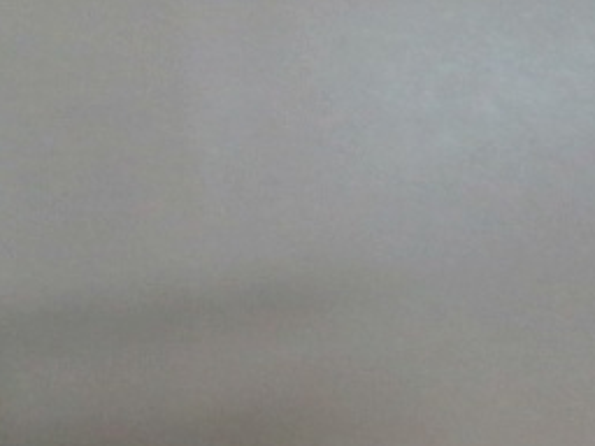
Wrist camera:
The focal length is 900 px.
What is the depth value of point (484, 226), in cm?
60.8
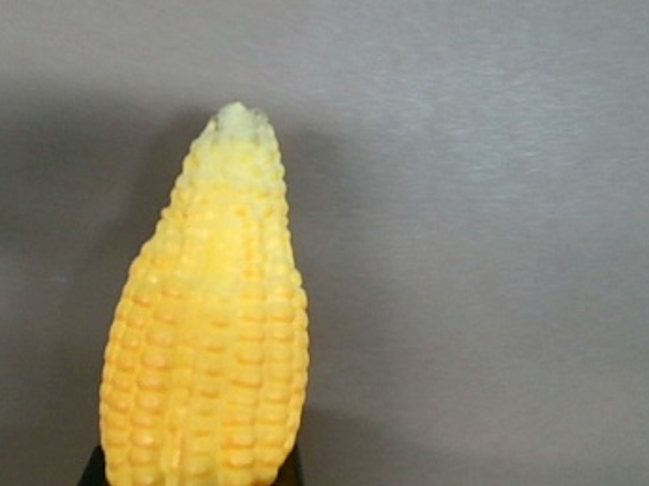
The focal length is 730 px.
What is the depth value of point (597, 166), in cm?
17.0
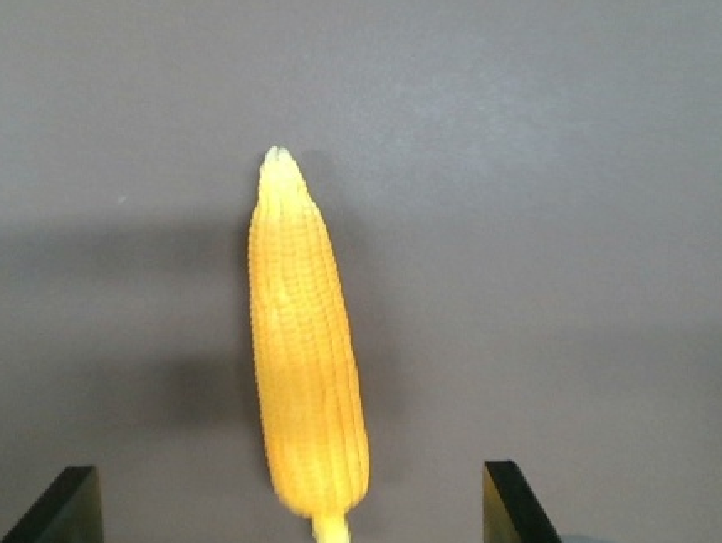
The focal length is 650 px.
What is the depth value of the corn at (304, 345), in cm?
29.9
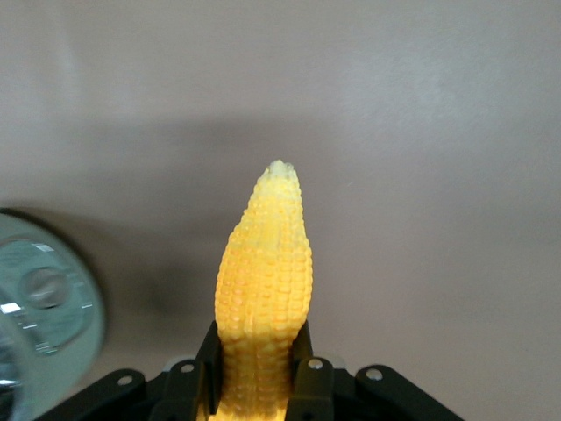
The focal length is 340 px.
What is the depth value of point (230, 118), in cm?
35.3
